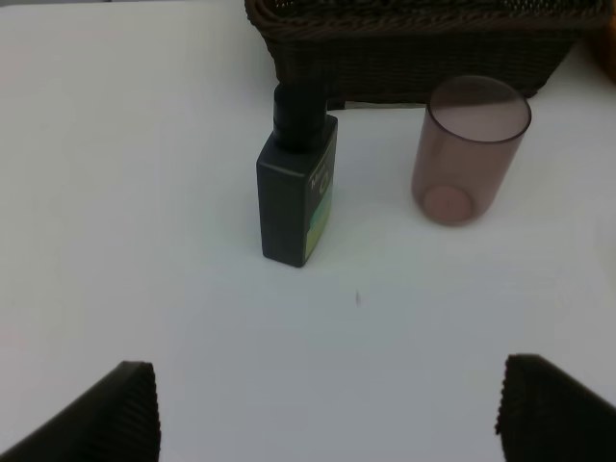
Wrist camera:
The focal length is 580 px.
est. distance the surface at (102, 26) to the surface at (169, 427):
43 centimetres
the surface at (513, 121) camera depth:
39 centimetres
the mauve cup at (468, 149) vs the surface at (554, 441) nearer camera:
the surface at (554, 441)
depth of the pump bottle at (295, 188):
35 centimetres
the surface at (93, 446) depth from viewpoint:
9 centimetres
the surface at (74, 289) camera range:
41 centimetres
